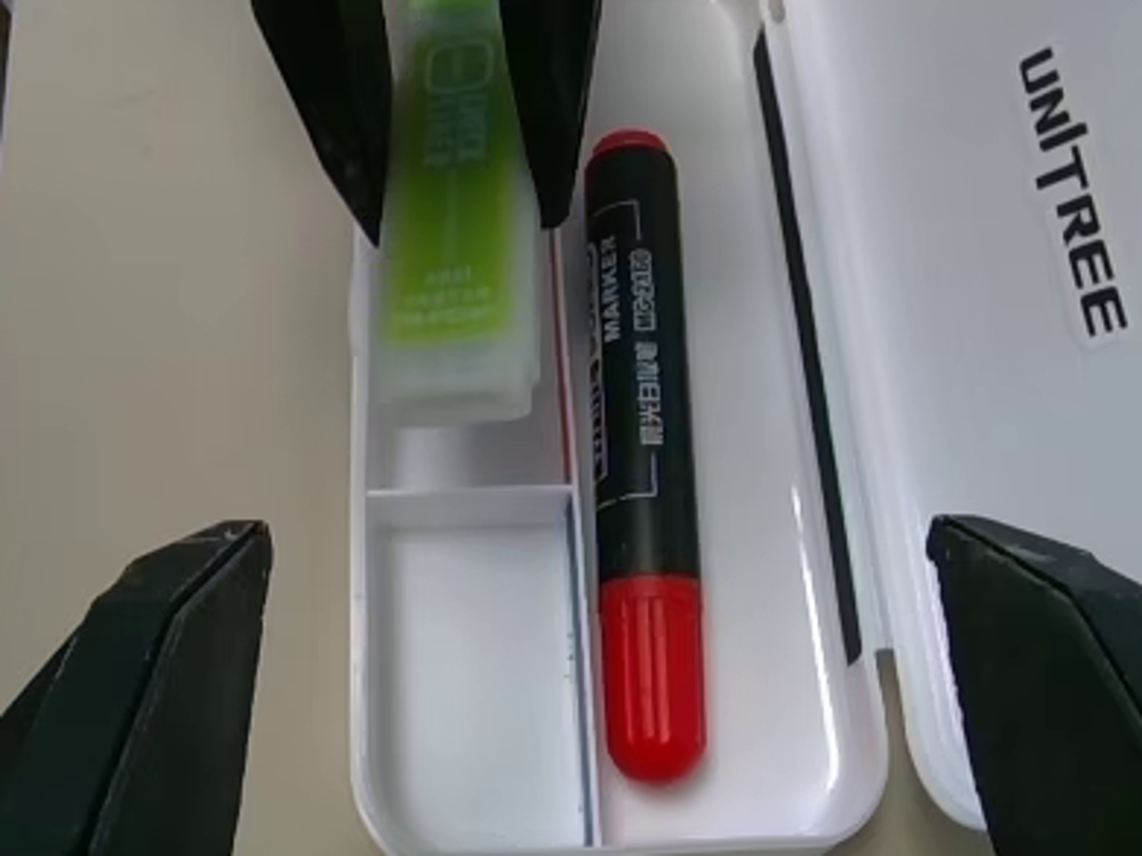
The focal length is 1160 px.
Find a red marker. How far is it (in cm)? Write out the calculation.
Position in the image: (641, 527)
Endpoints: (599, 460), (690, 457)
Apparent span = sqrt((690 - 599)**2 + (460 - 457)**2) = 91 px
Actual span ~ 1.6 cm
Distance from the camera = focal length * actual span / apparent span = 1160 * 1.6 / 91 = 20.4 cm
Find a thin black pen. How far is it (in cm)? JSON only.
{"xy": [819, 416], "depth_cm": 21.1}
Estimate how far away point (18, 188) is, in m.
0.230
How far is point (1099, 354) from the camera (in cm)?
17.1
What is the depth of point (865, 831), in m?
0.193
